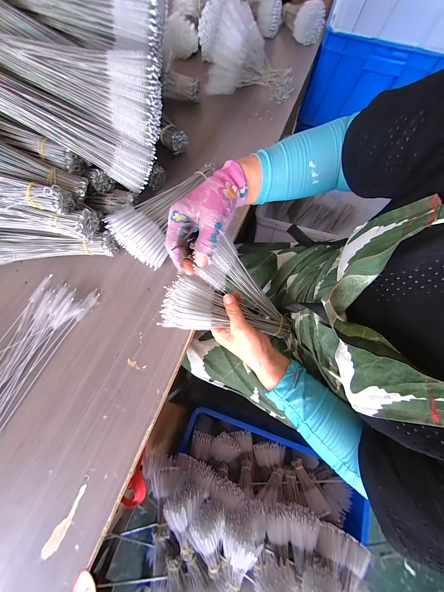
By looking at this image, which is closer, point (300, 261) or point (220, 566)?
point (300, 261)

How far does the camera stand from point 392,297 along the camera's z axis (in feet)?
0.65

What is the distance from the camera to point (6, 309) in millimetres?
355

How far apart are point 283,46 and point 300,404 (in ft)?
3.35

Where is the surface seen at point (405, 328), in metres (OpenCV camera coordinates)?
(0.173, 0.031, 0.187)

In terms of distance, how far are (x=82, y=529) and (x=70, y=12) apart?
2.326ft

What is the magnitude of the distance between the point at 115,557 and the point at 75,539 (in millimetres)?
861

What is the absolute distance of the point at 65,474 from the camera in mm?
277

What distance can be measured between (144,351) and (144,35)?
1.546ft

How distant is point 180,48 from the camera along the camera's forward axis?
1.962 feet

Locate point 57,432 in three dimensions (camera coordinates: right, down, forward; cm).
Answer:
(-24.2, 20.1, 29.2)

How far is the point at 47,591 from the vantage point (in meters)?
0.24

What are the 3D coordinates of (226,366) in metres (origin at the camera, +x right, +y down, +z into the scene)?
(0.009, 0.143, 0.403)

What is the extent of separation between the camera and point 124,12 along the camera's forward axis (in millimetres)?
279

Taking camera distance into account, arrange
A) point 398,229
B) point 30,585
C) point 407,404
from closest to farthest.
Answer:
point 407,404
point 398,229
point 30,585

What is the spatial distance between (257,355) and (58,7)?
0.57 m

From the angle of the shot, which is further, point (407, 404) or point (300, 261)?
point (300, 261)

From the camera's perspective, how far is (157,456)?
0.60 m

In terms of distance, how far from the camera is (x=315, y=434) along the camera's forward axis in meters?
0.27

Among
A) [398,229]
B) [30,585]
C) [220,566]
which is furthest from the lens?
[220,566]

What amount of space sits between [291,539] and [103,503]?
20.67 inches

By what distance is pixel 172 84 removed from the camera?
0.52 meters

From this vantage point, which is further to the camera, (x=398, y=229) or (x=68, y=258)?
(x=68, y=258)
